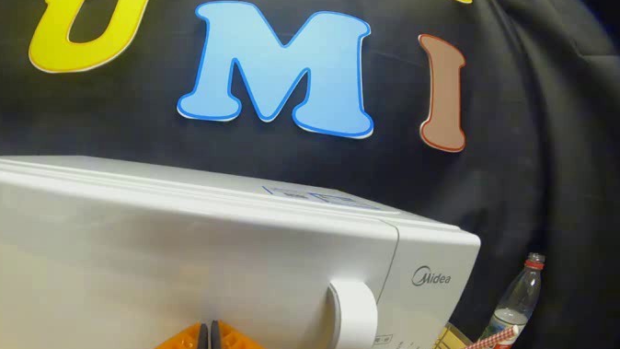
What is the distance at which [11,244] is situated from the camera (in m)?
0.09

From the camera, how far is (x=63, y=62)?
0.41 m

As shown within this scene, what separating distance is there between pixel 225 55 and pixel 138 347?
20.14 inches

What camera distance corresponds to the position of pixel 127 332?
0.11 meters

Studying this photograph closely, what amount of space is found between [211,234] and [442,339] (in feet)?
1.18

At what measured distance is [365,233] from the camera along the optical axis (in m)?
0.14

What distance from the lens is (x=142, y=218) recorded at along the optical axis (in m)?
0.11

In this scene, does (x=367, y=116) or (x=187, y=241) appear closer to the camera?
(x=187, y=241)

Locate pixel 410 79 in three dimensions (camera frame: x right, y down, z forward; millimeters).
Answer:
(220, -221, 573)

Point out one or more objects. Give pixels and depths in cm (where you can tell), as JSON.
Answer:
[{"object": "white microwave", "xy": [135, 267], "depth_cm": 11.3}, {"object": "plastic bottle", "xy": [508, 318]}]

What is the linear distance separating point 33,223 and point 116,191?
0.166 ft

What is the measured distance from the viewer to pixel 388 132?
0.56 m

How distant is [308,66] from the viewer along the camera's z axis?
0.52 metres

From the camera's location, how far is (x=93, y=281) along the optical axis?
0.11m

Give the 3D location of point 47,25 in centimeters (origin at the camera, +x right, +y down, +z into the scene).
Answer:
(-51.5, -41.2, 39.0)

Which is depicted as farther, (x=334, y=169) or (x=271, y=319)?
(x=334, y=169)

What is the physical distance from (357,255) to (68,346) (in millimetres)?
175

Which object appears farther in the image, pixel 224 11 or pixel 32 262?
pixel 224 11
